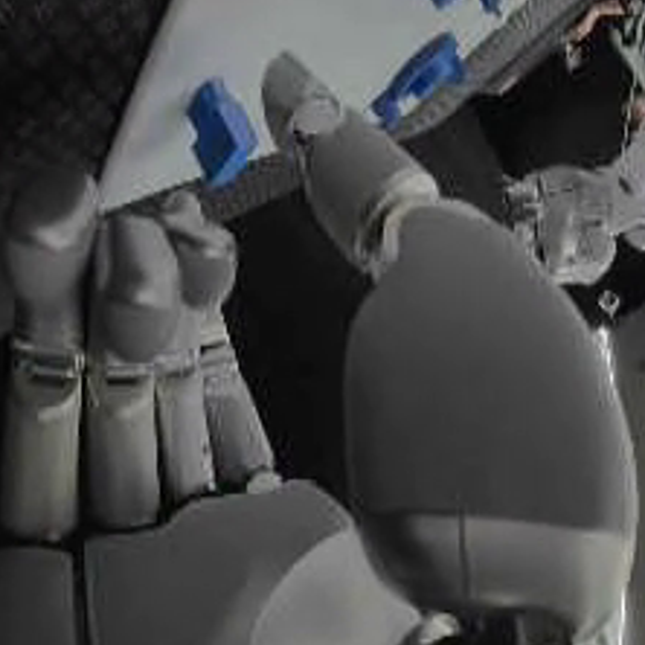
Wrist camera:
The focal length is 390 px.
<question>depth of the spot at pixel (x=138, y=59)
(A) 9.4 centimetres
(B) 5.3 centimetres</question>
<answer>(A)</answer>
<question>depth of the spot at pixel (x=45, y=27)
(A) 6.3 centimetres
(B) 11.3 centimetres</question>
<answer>(A)</answer>
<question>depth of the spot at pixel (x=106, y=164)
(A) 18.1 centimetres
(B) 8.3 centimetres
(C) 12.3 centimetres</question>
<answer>(C)</answer>
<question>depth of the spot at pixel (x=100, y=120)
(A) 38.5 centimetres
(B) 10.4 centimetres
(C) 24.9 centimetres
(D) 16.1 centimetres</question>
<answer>(B)</answer>
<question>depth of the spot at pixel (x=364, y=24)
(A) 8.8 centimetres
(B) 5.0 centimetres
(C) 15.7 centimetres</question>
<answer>(C)</answer>
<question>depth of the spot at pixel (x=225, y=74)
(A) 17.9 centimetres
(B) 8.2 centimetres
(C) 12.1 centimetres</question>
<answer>(C)</answer>
